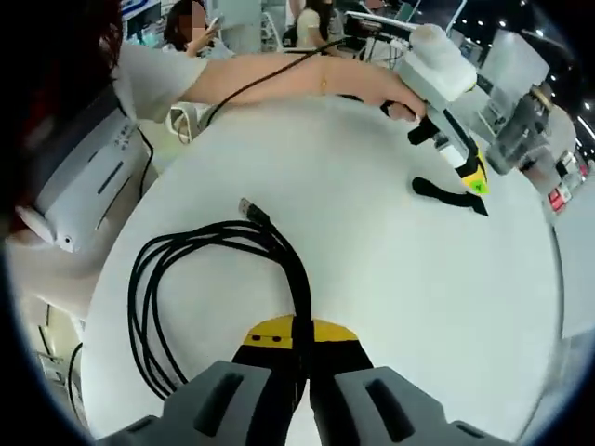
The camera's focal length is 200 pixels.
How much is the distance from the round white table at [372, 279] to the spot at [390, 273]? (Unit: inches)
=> 0.7 in
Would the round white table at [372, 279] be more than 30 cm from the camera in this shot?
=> No
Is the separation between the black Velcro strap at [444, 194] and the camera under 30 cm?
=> Yes
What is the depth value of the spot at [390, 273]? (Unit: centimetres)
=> 14.9 cm
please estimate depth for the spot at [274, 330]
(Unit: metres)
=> 0.083 m
